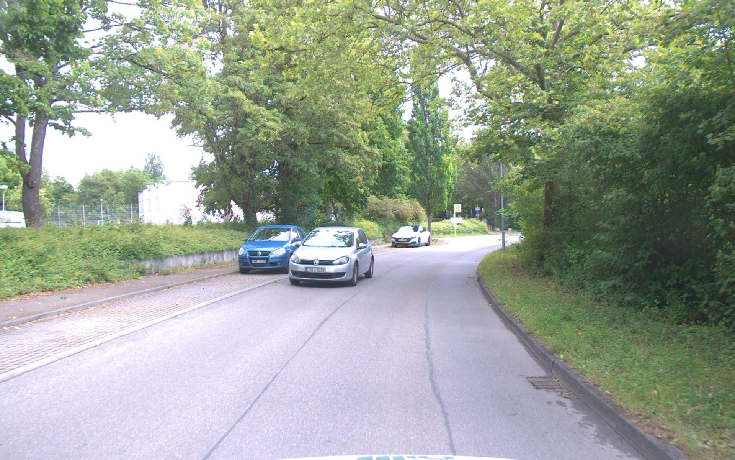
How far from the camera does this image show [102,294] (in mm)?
12970

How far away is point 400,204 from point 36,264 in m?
38.6

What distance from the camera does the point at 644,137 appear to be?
8594 millimetres

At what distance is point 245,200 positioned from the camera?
28.5 meters

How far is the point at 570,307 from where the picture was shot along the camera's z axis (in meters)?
9.92

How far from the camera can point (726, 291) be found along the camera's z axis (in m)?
8.94

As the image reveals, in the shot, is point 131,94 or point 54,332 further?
point 131,94

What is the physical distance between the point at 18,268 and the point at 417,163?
35798 millimetres

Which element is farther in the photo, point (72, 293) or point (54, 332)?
point (72, 293)

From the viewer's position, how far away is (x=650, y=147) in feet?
31.2

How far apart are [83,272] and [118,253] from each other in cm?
224

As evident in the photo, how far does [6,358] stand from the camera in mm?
6977

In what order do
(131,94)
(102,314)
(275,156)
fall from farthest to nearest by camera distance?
(275,156) > (131,94) > (102,314)

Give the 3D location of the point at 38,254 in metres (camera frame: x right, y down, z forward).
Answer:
(-7.77, 0.62, 14.31)

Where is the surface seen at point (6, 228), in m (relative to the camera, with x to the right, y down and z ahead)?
(-9.90, 0.06, 16.67)

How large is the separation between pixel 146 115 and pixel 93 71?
4.56 metres

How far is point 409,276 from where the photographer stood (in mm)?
19155

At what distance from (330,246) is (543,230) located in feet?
22.9

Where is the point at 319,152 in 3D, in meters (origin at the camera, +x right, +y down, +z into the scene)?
(-2.44, -3.19, 28.16)

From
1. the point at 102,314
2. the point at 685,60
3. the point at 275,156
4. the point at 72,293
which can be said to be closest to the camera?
the point at 685,60

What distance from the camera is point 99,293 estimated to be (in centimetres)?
1333

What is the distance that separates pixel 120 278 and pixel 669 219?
13046 mm
